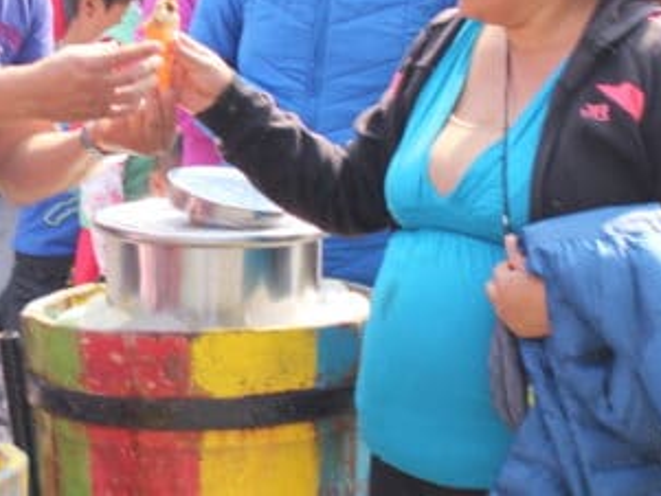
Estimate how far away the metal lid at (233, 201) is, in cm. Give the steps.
Endpoints: (174, 204), (276, 204)
Physical size ≈ 20.5 cm
Apparent size = 276 − 174 = 102 px
Focal length ≈ 1920 px
Distance from the camera = focal length × physical size / apparent size = 1920 × 20.5 / 102 = 385.9 cm
